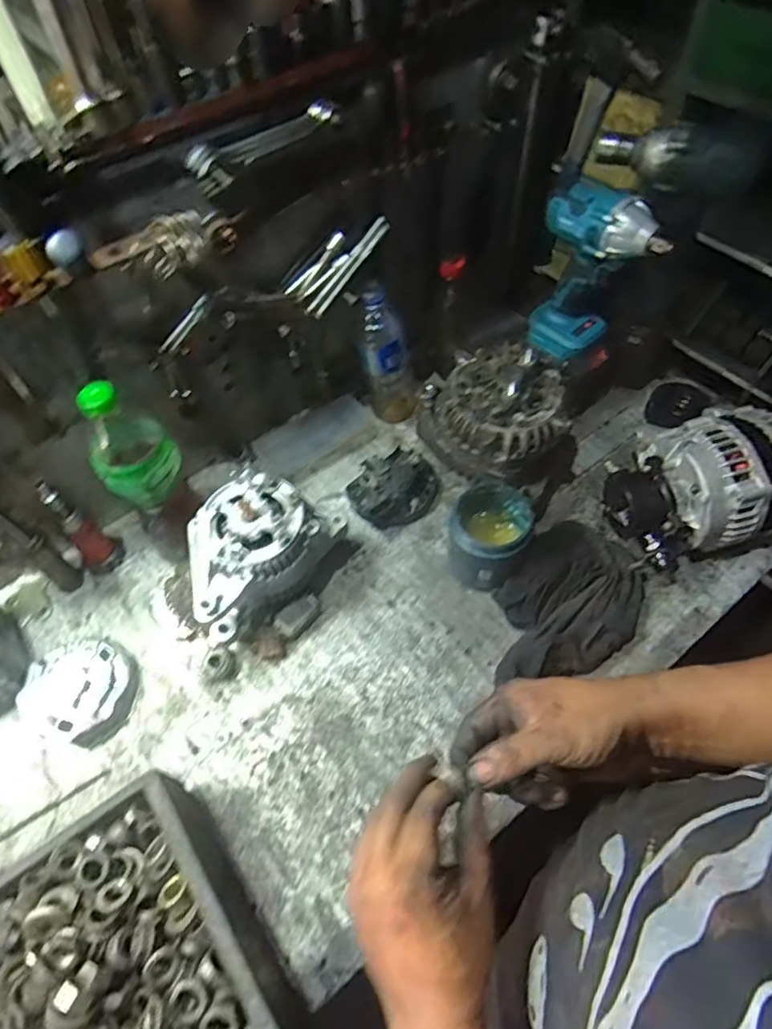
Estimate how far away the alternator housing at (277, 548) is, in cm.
67.4
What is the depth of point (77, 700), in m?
0.637
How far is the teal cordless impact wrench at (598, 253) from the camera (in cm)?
70.9
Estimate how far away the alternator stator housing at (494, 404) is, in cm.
70.0
